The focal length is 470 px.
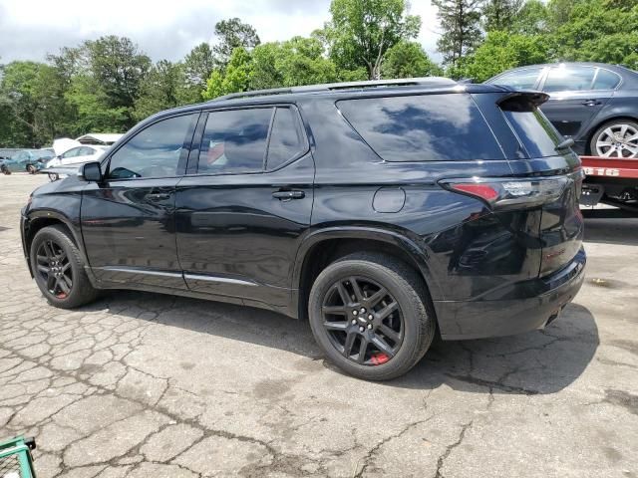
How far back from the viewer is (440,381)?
116 inches

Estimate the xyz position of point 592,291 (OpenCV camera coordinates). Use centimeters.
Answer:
(260, 50, 446)

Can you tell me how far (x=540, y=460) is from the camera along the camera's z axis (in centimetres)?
219

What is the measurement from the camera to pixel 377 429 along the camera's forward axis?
249 centimetres

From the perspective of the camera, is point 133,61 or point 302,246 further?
point 133,61

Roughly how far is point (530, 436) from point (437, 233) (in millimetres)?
1130

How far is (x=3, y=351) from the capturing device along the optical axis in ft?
11.9

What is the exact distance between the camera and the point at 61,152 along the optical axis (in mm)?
26172

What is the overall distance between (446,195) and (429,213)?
13cm

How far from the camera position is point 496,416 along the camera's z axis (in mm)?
2549

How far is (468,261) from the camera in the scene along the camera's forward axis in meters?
2.57

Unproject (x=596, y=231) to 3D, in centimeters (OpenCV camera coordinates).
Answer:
(422, -11, 714)

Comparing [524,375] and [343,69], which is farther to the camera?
[343,69]

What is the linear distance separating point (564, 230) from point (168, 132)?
2.99m

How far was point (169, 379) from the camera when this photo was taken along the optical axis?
3.11m

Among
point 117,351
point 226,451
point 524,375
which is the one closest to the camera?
point 226,451

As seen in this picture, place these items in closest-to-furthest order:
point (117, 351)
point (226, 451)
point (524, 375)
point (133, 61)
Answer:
point (226, 451), point (524, 375), point (117, 351), point (133, 61)

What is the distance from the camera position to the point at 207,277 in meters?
3.54

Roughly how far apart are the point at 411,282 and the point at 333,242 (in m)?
0.59

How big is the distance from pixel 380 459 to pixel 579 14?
44.8 metres

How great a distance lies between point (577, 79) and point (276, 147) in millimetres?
5043

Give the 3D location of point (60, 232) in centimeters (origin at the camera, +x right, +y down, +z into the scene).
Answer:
(-239, -6, 434)
